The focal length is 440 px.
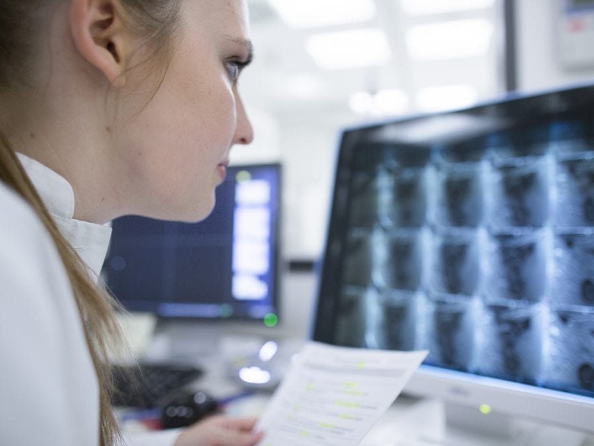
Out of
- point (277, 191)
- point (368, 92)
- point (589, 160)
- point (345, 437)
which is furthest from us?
point (368, 92)

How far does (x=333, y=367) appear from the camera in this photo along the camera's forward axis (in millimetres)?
604

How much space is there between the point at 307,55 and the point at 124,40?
4.14m

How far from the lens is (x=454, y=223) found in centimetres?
69

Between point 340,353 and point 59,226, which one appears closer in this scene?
point 59,226

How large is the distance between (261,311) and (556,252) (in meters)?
0.74

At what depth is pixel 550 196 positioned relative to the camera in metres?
0.59

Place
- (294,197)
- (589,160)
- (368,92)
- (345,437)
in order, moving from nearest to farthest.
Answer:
(345,437) < (589,160) < (368,92) < (294,197)

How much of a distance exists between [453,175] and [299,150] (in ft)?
19.7

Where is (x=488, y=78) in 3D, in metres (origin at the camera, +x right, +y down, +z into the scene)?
(2.08, -1.57, 4.70)

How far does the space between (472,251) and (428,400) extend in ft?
1.10

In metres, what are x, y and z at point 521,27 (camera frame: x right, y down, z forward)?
(0.54, -0.47, 1.05)

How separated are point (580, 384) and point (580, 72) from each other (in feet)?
2.54

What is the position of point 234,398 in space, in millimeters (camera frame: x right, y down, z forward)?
(-123, 347, 885)

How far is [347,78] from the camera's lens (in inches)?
195

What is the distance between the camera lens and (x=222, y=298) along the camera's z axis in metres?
1.18

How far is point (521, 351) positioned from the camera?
1.90 feet

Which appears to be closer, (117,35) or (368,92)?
(117,35)

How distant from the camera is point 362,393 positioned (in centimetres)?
52

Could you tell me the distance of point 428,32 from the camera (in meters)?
3.69

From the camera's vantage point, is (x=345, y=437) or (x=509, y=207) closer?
(x=345, y=437)

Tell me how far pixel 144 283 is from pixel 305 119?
18.2 ft

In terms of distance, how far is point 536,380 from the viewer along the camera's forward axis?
0.55 metres
